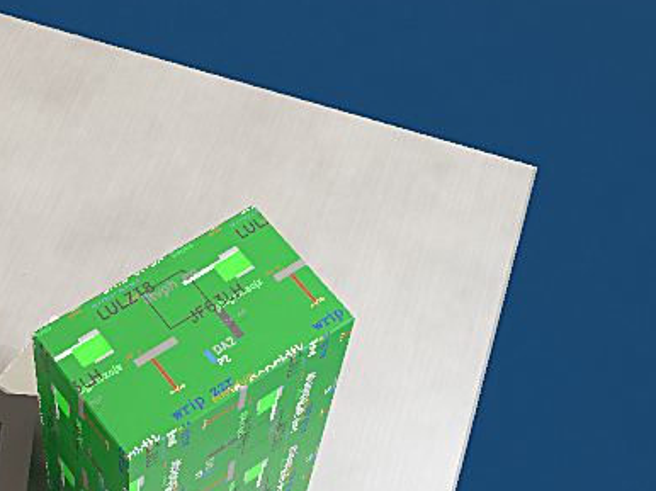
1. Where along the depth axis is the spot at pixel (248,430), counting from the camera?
about 0.52 m
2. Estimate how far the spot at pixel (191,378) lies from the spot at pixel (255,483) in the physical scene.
about 0.11 m
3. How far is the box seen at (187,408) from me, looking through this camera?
about 0.47 m
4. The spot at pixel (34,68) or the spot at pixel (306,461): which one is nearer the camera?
the spot at pixel (306,461)
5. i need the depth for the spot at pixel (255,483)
about 0.57 m
